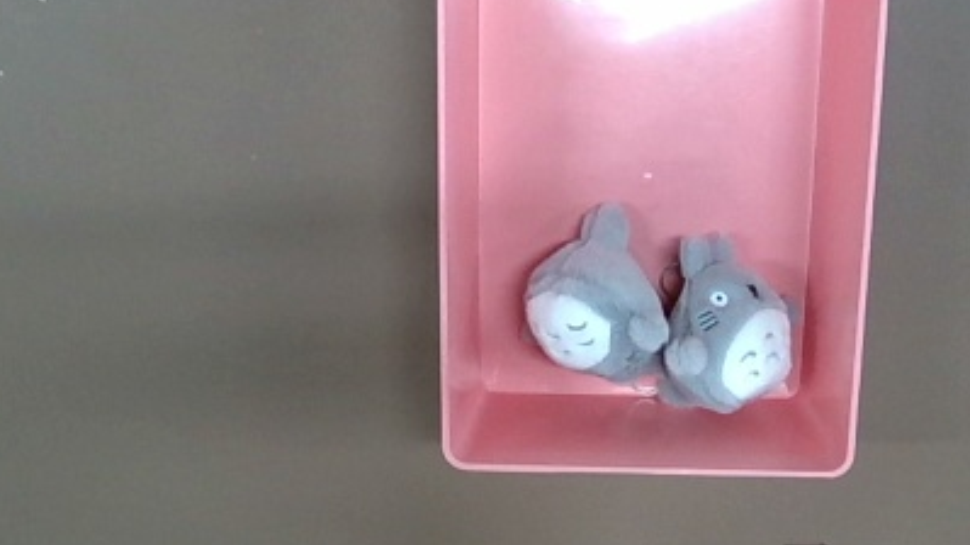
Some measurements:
The grey plush toy at (x=591, y=305) is approximately 8 centimeters in width.
The estimated depth of the pink bin from the camera is 60 centimeters.
